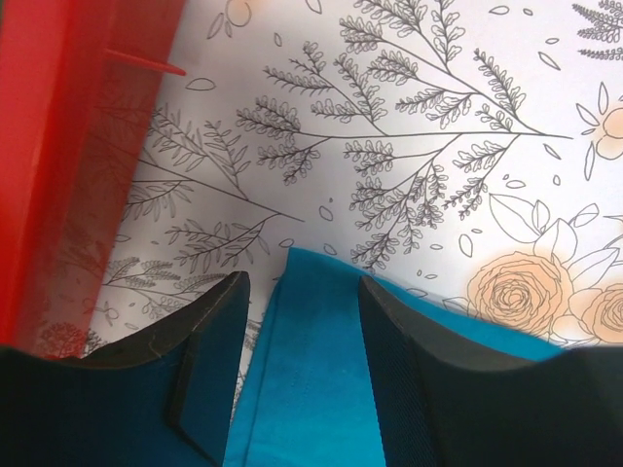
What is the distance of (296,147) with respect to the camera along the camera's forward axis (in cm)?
14.8

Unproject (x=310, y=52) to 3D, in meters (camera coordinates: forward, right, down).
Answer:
(0.137, 0.002, -0.067)

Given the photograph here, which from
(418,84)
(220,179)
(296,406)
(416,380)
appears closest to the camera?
(416,380)

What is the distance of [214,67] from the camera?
0.470ft

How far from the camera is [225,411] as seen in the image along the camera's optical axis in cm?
11.1

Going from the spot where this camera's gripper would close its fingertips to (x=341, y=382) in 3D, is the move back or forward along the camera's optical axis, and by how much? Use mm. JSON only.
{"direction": "forward", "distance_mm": 26}

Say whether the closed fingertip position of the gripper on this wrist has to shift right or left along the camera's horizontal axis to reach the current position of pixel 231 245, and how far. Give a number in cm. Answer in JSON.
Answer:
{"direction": "left", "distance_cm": 3.0}

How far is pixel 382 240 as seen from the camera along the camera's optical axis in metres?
0.15

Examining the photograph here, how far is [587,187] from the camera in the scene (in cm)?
13.7

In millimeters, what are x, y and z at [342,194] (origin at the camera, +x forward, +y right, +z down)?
(150, 15, -17)

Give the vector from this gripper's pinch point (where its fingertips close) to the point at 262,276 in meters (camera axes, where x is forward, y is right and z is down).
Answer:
(0.016, -0.017, -0.001)

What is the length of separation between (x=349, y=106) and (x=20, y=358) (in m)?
0.13

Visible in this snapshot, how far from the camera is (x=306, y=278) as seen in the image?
0.16 metres

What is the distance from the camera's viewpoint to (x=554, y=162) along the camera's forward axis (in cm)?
13.6

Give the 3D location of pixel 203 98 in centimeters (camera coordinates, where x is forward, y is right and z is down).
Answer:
(14.7, -3.9, -5.3)

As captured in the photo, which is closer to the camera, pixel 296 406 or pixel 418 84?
pixel 418 84

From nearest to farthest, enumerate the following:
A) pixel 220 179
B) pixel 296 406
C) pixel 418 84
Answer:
pixel 418 84 → pixel 220 179 → pixel 296 406

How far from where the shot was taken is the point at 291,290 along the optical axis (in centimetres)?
16.5

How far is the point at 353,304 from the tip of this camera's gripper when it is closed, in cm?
2.9

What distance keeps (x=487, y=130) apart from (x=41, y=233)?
14.2 centimetres

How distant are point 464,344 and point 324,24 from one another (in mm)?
115

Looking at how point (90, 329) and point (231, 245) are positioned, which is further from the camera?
point (90, 329)

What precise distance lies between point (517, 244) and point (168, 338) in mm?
130

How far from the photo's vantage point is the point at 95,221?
0.17 metres

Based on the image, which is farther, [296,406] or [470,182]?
[296,406]

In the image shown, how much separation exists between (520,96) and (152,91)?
13.2cm

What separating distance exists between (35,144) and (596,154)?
169 millimetres
